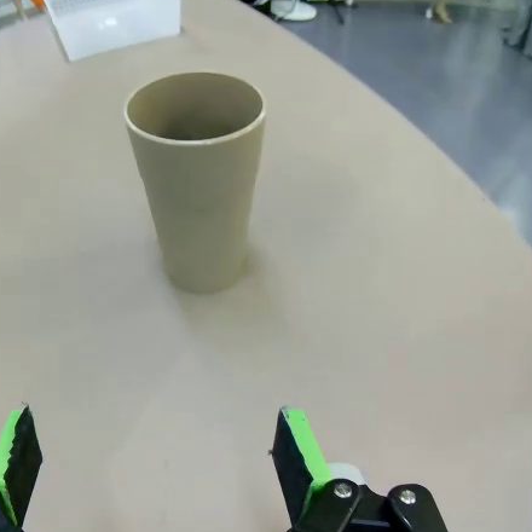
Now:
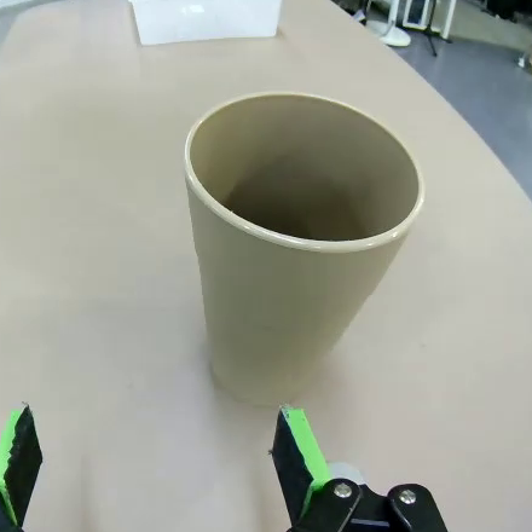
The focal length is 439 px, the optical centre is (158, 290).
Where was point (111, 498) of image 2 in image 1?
[115, 376]
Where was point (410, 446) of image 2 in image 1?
[329, 301]
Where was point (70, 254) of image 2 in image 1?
[48, 222]
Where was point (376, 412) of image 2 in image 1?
[297, 282]
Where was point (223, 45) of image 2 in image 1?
[137, 49]
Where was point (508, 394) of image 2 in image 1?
[405, 257]
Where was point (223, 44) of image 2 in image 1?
[137, 48]
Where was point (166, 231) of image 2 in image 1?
[117, 193]
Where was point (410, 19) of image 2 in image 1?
out of view
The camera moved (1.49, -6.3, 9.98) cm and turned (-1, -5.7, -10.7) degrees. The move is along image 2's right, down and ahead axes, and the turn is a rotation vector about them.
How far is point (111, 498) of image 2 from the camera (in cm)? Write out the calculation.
Match in image 1: (115, 376)
Lens distortion: too large to triangulate
Estimated depth ≈ 22.8 cm
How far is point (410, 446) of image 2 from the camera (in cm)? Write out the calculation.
Match in image 1: (329, 301)
Lens distortion: too large to triangulate
Estimated depth ≈ 22.5 cm
